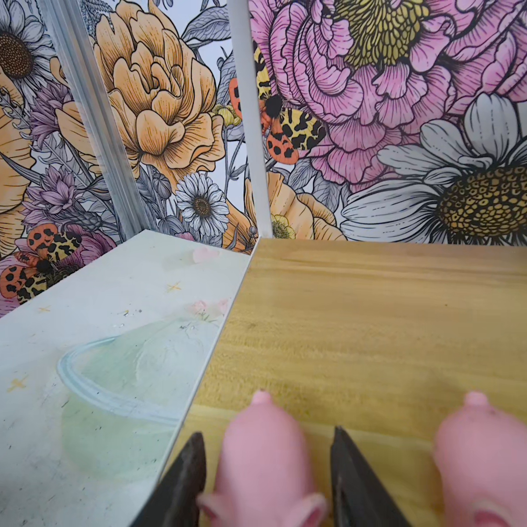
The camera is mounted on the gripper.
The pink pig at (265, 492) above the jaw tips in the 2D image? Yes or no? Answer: no
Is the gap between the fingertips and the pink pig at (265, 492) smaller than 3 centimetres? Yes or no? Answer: yes
